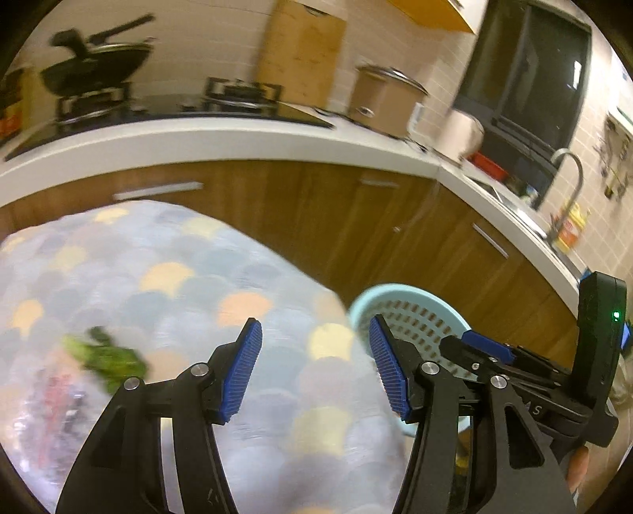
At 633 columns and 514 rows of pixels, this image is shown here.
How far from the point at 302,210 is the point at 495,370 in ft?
1.542

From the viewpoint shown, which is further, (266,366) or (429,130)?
(429,130)

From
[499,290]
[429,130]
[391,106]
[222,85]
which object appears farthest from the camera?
[429,130]

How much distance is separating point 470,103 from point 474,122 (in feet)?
1.510

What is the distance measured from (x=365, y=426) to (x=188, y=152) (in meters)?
0.400

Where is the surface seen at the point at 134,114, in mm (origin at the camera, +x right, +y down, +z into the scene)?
(-318, -258, 275)

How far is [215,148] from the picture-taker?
0.315 meters

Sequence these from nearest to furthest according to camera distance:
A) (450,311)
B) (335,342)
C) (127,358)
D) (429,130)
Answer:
(127,358), (335,342), (450,311), (429,130)

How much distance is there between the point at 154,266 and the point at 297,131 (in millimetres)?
313

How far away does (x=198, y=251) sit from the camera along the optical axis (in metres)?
0.262

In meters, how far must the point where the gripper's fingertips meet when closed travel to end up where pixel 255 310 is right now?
0.120

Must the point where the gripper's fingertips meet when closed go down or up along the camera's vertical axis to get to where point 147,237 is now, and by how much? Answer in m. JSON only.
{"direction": "up", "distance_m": 0.065}

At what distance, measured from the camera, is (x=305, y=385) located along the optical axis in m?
0.193

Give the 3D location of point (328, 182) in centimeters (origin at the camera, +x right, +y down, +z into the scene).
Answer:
(2.7, -17.1, 50.5)

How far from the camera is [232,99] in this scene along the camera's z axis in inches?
18.63

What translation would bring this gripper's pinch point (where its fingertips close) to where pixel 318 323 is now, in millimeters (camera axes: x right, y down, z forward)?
(2, 29, 117)

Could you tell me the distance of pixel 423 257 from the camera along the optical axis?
798 millimetres

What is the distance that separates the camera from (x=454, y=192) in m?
0.639

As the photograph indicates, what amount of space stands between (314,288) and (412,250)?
2.142 feet

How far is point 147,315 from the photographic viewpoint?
186 millimetres

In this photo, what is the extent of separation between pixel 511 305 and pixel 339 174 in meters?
0.618

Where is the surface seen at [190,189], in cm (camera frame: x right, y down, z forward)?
(-20.4, -11.7, 34.7)

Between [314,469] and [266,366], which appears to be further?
[266,366]

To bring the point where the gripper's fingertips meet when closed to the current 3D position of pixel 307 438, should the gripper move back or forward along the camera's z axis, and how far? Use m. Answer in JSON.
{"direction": "forward", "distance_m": 0.027}

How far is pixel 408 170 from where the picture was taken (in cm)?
59.7

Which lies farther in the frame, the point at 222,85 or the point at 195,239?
the point at 222,85

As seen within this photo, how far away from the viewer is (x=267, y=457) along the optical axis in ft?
0.450
